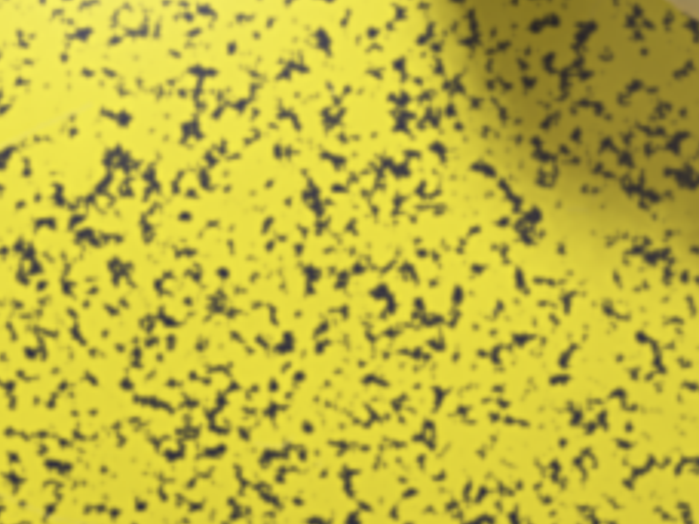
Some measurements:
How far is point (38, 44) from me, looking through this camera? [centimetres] Approximately 19.3 centimetres.
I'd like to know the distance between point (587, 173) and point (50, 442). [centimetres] Approximately 14.7 centimetres.
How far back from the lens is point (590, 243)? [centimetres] Approximately 22.5 centimetres.
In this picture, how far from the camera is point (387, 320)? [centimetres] Approximately 21.6 centimetres.
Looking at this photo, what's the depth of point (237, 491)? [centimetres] Approximately 21.2 centimetres.
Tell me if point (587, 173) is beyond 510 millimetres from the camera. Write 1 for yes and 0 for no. 0
